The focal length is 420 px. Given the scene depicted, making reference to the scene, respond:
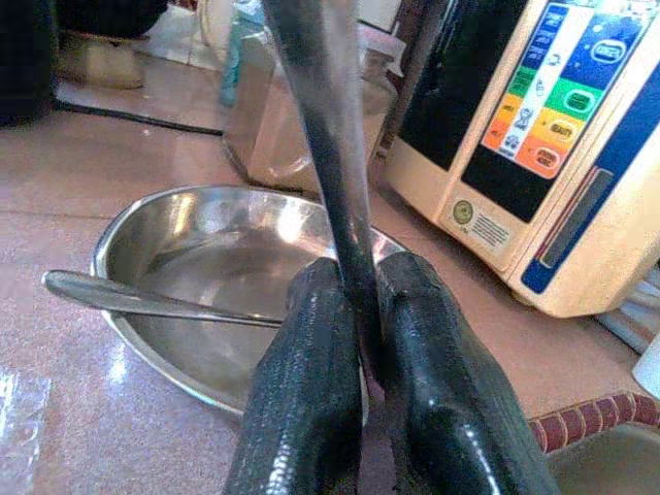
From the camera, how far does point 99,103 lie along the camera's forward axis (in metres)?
0.403

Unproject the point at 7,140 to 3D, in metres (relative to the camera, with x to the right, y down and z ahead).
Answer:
(-0.223, -0.070, 0.286)

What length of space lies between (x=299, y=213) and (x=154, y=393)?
5.49 inches

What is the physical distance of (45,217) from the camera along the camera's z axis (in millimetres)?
229

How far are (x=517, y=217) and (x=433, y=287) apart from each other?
239 mm

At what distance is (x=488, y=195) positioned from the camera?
1.002 feet

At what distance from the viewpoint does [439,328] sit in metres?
0.065

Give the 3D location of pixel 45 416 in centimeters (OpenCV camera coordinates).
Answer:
(-9.4, 5.8, 13.7)

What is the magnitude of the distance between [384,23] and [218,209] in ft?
0.647

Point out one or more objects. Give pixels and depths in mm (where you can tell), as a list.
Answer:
- thin metal utensil (321, 114)
- shallow steel bowl (206, 267): 226 mm

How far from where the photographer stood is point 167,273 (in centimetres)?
20.8

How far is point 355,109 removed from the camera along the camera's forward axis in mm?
56

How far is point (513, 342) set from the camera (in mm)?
268

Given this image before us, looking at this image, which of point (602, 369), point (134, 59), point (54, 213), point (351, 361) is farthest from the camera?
point (134, 59)

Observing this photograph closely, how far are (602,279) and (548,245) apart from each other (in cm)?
4.2

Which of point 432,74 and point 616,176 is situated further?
point 432,74

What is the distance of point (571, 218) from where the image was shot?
0.841 feet

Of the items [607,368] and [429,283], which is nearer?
[429,283]
